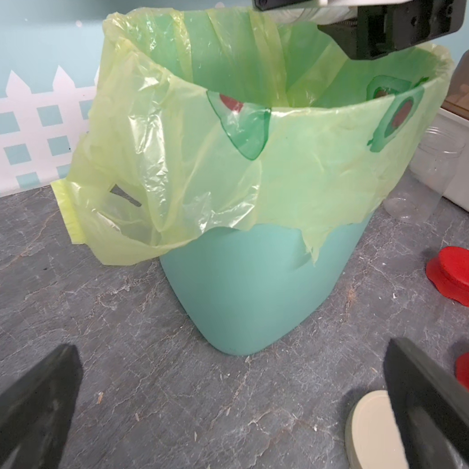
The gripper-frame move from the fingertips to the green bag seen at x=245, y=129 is 0.3 inches right, 2.0 inches up and 2.6 inches forward.
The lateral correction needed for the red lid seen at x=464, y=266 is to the right.
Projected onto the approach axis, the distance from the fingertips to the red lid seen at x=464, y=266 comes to 9.3 inches.
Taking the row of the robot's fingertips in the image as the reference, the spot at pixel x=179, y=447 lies below it.
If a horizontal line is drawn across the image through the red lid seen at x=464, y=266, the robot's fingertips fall below it.
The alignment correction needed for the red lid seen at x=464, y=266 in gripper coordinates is 11.6 inches right and 6.3 inches down.
